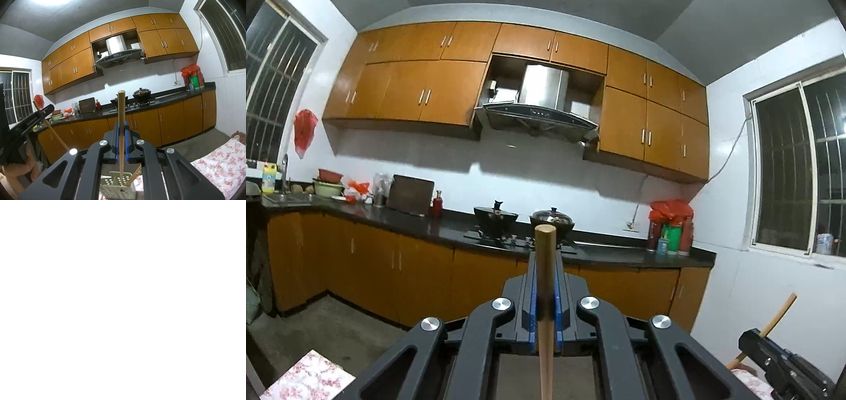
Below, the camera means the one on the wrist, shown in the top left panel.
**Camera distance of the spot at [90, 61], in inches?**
I'd say 63.1 in.

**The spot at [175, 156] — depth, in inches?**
Its depth is about 2.3 in.

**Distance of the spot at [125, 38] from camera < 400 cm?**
yes

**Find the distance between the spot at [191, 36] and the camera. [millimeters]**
1236 mm, roughly.

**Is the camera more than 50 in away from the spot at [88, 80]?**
yes

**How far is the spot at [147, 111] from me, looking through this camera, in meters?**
About 1.337 m from the camera.

